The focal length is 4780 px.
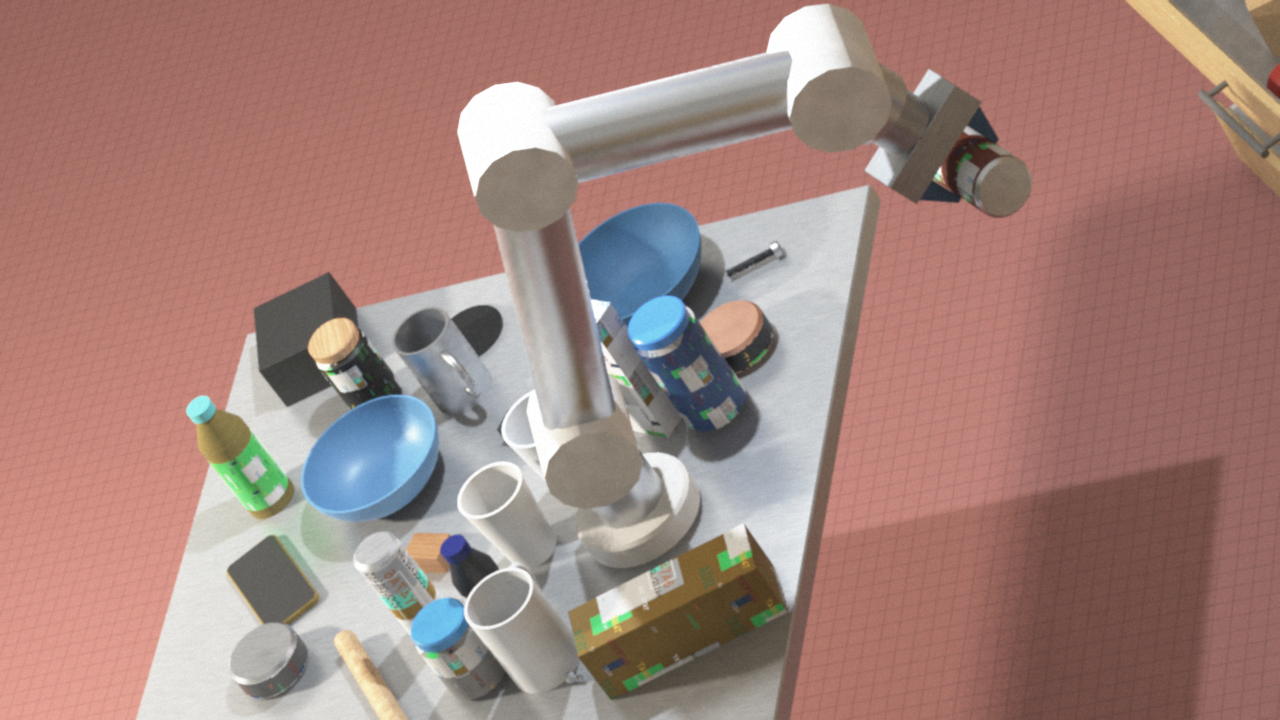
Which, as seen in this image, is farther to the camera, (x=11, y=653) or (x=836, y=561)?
(x=11, y=653)

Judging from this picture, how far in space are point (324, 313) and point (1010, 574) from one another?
89.3 cm

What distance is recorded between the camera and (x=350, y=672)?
518.5cm

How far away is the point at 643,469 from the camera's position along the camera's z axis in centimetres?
505.7

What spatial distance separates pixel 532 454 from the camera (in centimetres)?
512.8

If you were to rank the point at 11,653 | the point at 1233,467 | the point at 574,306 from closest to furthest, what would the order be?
the point at 574,306
the point at 1233,467
the point at 11,653

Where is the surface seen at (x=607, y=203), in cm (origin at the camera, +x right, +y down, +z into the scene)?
(-4.5, -21.6, 659.6)

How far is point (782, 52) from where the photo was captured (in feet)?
15.704

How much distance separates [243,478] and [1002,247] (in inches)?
47.95

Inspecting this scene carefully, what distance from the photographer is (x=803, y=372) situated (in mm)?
5165

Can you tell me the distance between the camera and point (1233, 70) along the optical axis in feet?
18.008

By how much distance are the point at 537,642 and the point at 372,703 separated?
0.231 meters

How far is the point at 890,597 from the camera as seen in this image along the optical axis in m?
5.810

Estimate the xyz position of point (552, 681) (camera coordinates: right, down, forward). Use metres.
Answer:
(-0.092, 0.337, 5.009)

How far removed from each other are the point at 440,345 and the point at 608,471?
0.405 metres

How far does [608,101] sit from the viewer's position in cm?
477.7

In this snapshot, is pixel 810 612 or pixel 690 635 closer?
pixel 690 635
